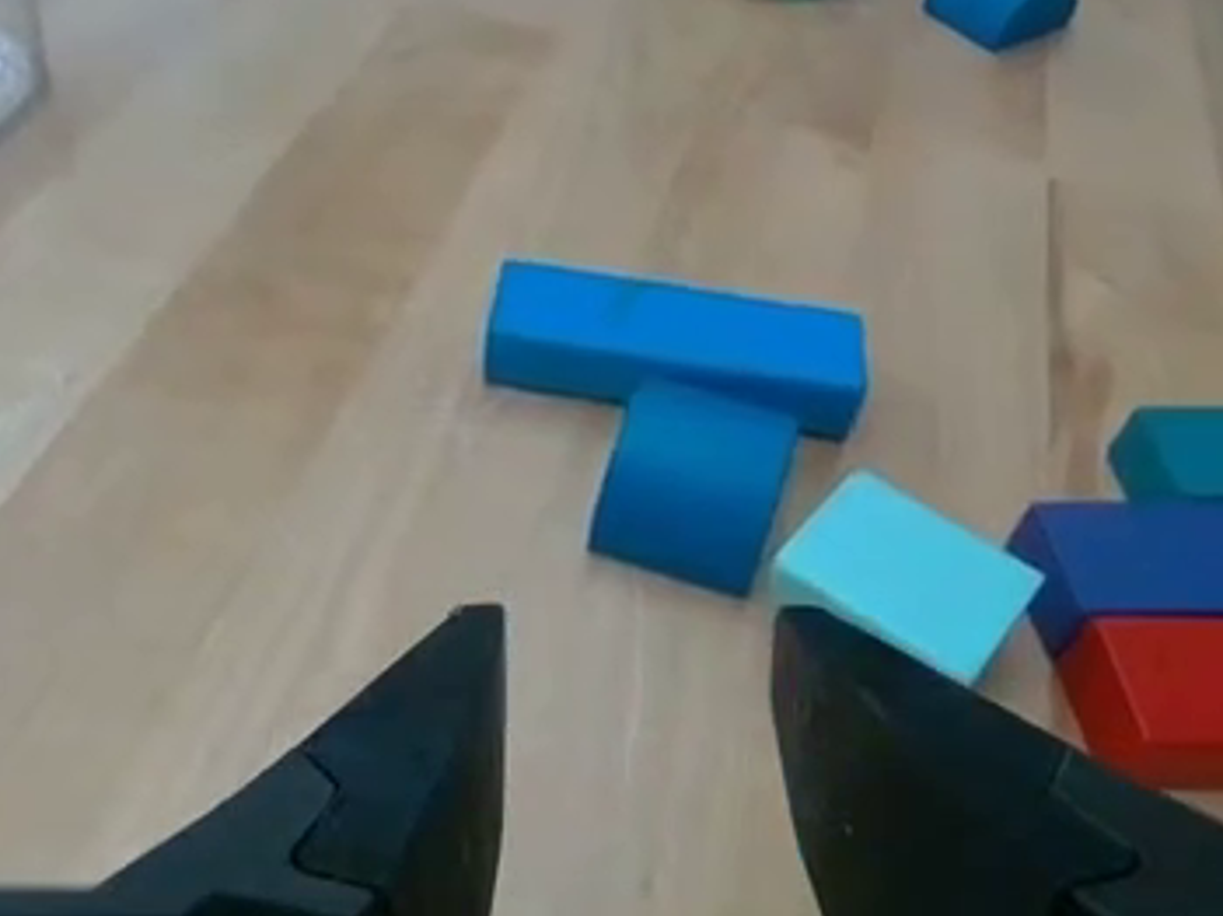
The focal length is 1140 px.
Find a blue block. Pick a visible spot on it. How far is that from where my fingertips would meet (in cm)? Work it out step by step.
Where the fingertips would meet: pixel (631, 672), depth ≈ 11.0 cm
Blue block: pixel (592, 333), depth ≈ 22.4 cm
Ahead = object depth − fingertip depth = 22.4 − 11.0 = 11.4 cm
Right of the fingertips ≈ 0.3 cm
Down from the fingertips ≈ -4.7 cm
Distance = √(ahead² + right² + down²) = √(11.4² + 0.3² + (-4.7)²) = 12.3 cm
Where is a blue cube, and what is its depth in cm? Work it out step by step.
Position in the image: (707, 445)
Edge pixels: (667, 572), (720, 395)
Size in the image = √((720 − 667)² + (572 − 395)²) = 185 px
Actual size ≈ 3.4 cm
Distance = focal length × actual size / size in the image = 1140 × 3.4 / 185 = 21.0 cm
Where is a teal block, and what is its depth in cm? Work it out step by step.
Position in the image: (885, 564)
Edge pixels: (805, 526), (1002, 640)
Size in the image = √((1002 − 805)² + (640 − 526)²) = 228 px
Actual size ≈ 3.5 cm
Distance = focal length × actual size / size in the image = 1140 × 3.5 / 228 = 17.5 cm
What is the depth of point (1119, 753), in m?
0.177
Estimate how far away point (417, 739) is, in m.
0.077
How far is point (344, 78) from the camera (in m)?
0.305
